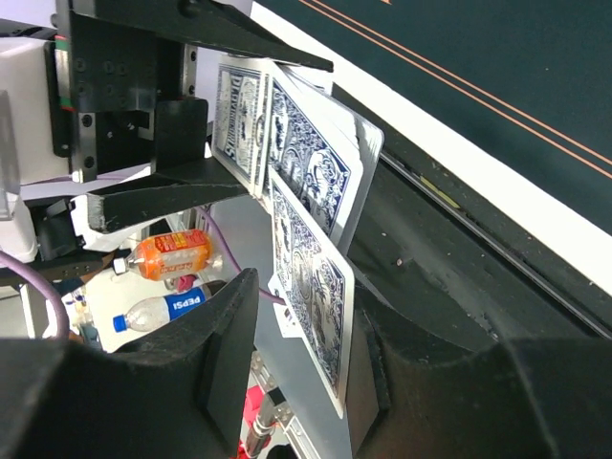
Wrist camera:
Give the distance from the end effector fingertips to the card located at 316,276. In cm, please.
0.8 cm
